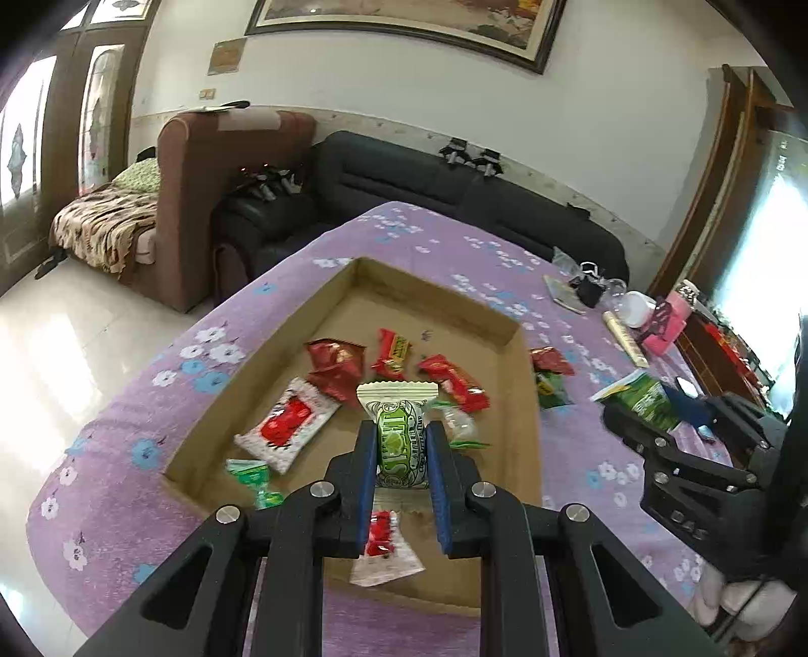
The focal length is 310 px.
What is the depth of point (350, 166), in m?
1.381
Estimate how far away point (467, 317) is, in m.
0.347
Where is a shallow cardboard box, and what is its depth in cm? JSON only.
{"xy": [371, 295], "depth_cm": 35.3}
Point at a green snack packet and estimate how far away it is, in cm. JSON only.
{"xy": [641, 393], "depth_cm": 14.6}
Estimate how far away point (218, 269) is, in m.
1.199
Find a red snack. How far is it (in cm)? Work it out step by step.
Location: (442, 370)
Endpoints: (429, 357), (483, 408)
Size in pixels = √((483 - 429)² + (408 - 357)²) = 74 px
Real size ≈ 6.7 cm
Distance from the camera = focal length × real size / size in pixels = 310 × 6.7 / 74 = 28.1 cm
